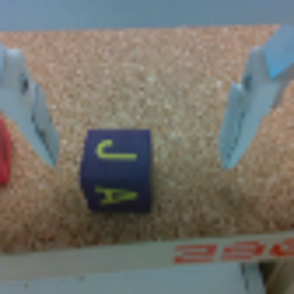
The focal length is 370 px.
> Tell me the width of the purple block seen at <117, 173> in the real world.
0.032 m.
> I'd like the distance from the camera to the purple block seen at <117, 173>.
0.174 m.
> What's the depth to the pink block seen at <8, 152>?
0.221 m.
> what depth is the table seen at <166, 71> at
0.277 m.
